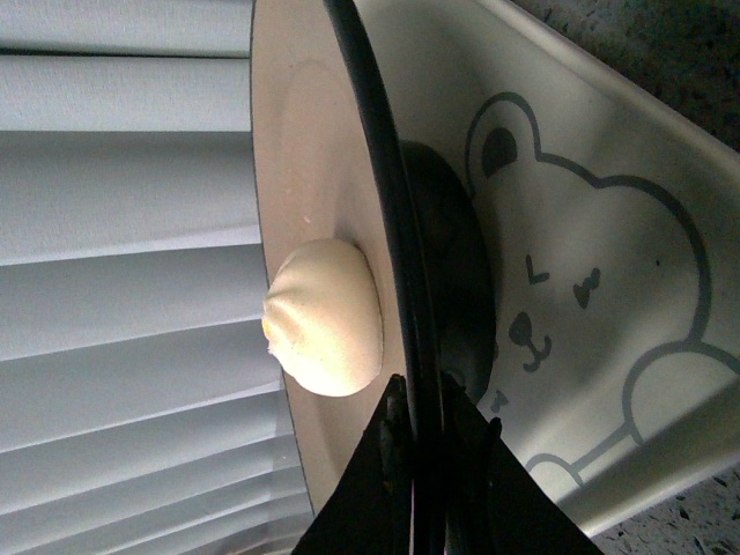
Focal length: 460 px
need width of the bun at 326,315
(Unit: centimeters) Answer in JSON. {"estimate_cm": 4.3}
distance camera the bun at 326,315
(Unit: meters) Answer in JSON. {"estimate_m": 0.154}
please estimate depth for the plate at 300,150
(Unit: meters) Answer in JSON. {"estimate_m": 0.201}
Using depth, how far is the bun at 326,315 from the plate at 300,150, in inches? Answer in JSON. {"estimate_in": 3.3}
